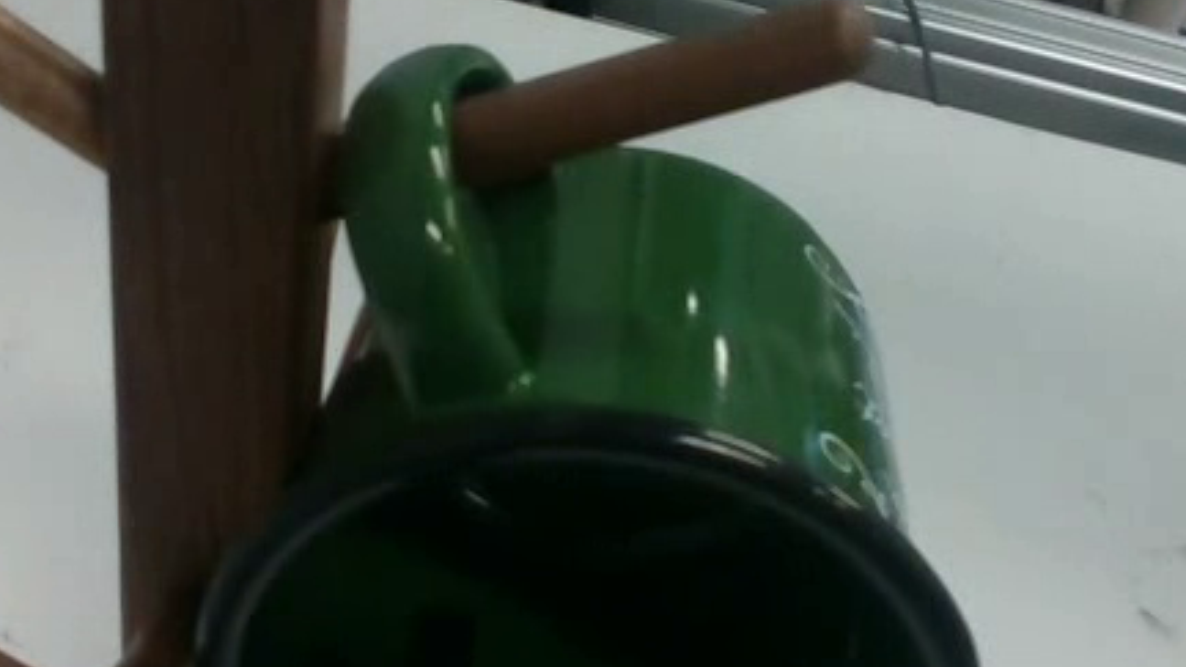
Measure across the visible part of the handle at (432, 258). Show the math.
Real size ≈ 3.8 cm
Endpoints: (417, 54), (443, 405)
Apparent size = √((443 - 417)² + (405 - 54)²) = 352 px
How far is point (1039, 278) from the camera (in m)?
0.66
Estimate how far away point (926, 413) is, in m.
0.60
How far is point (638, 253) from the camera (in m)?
0.18
